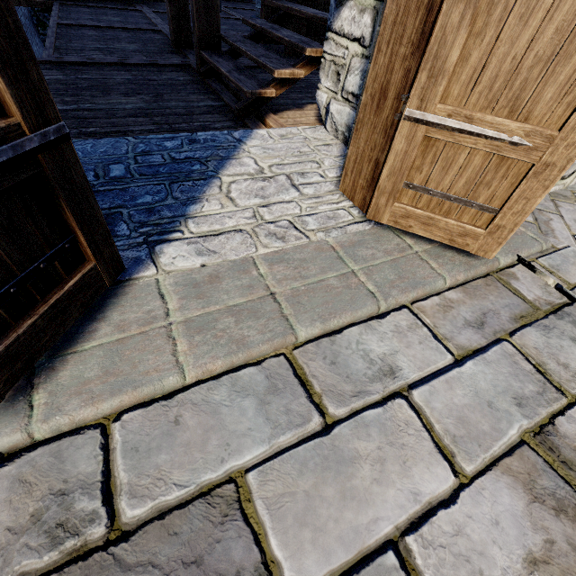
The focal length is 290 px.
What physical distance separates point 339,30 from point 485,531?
12.1ft

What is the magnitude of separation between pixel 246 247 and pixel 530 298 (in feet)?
6.07

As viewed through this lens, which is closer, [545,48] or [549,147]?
[545,48]

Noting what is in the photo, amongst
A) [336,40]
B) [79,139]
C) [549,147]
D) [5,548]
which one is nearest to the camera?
[5,548]

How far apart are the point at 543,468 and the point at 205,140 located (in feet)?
10.7

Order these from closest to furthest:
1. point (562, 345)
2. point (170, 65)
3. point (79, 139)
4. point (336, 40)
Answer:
point (562, 345) < point (79, 139) < point (336, 40) < point (170, 65)

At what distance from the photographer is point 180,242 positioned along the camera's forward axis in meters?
1.76

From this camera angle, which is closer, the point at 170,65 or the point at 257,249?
the point at 257,249

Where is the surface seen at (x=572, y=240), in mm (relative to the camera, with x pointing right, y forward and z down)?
(2287, 2312, -379)

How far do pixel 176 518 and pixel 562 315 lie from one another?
2253 millimetres

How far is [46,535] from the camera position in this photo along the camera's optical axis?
34.1 inches

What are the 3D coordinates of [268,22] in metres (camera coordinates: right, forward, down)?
(-0.27, 4.06, -3.75)

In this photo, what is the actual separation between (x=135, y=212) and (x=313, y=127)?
2374mm

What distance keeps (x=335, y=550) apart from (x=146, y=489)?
65 cm

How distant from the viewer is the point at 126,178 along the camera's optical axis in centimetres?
218

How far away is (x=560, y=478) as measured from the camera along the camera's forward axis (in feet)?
3.77

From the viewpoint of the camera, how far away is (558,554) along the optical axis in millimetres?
982

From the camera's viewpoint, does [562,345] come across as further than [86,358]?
Yes

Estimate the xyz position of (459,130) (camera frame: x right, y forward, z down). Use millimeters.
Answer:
(868, 1458, -800)

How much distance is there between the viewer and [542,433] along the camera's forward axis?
1274 millimetres

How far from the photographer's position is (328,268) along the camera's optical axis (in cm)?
174

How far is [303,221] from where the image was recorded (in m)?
2.05

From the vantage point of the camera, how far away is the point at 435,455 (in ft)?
3.75
